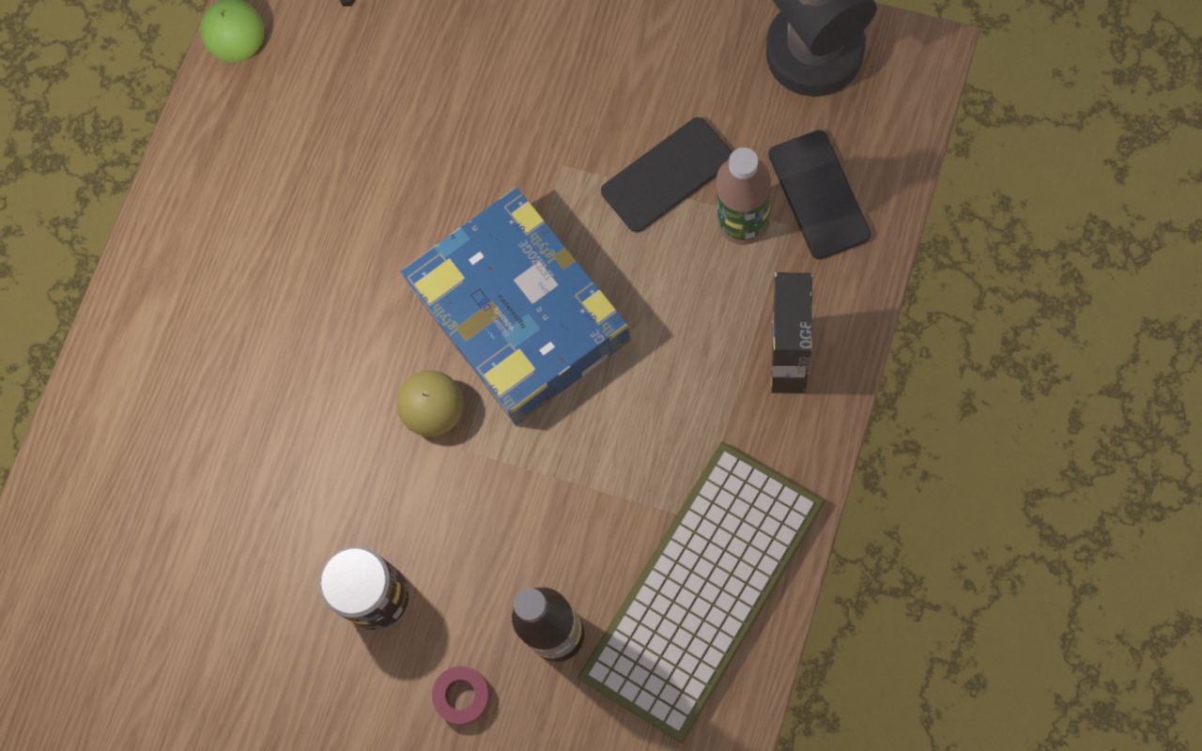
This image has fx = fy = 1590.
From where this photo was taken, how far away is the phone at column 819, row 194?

About 182 centimeters from the camera.

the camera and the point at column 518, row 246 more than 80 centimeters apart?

Yes

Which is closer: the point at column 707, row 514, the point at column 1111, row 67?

Pretty sure it's the point at column 707, row 514.

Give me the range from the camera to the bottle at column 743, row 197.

The depth is 170 centimeters.

